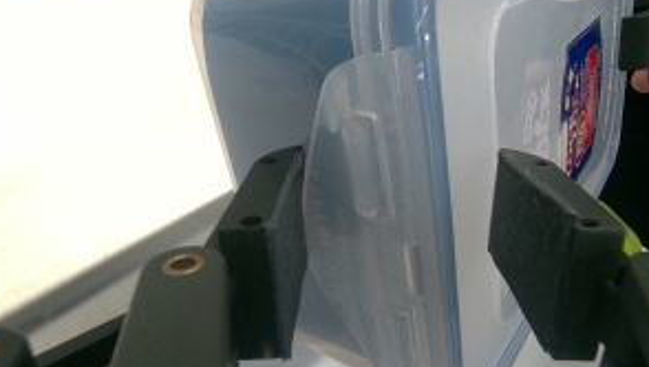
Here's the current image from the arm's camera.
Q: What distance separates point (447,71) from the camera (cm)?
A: 10.7
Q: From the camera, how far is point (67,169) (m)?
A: 0.405
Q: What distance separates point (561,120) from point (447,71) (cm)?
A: 11.5
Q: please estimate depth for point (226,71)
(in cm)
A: 15.2
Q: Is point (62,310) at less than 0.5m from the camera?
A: Yes.
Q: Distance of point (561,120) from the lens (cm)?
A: 19.6
